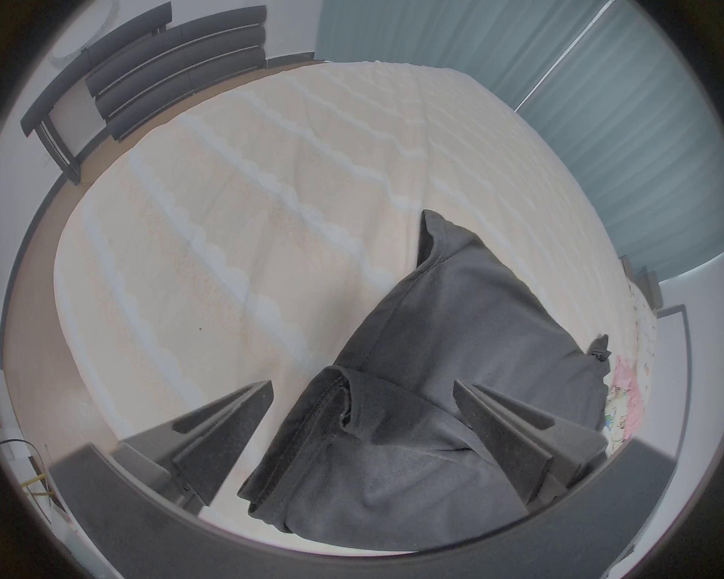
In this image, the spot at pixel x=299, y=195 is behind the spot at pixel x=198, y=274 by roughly 3.7 centimeters.
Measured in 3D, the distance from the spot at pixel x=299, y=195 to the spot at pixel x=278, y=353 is 12.6 centimeters.
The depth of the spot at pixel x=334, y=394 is 11.4 centimeters.
